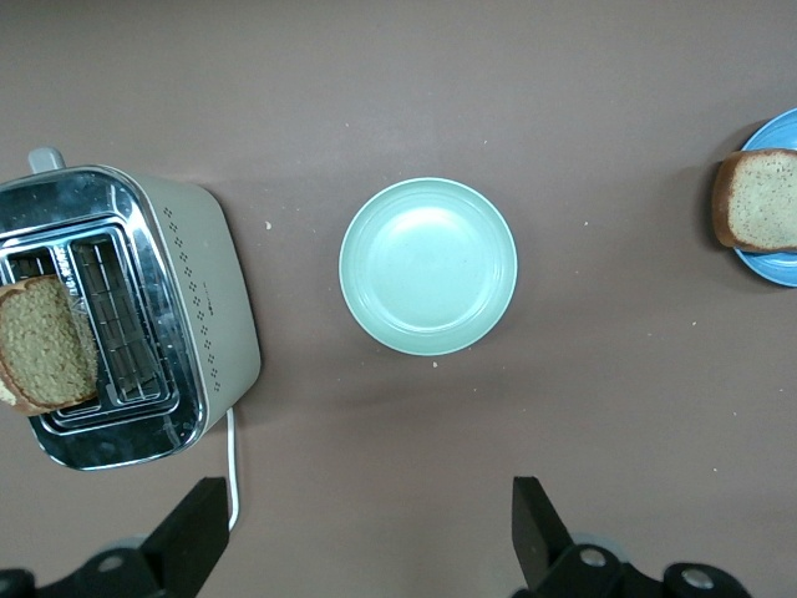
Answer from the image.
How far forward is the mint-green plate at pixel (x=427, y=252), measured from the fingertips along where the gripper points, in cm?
39.6 cm
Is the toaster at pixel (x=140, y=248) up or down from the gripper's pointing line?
up
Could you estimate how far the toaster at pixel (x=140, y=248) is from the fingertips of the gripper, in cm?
30.8 cm
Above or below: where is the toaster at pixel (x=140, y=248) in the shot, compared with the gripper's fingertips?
above
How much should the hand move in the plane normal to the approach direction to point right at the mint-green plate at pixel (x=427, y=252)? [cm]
right by 3.8 cm, up by 8.7 cm
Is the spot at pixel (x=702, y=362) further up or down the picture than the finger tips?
up
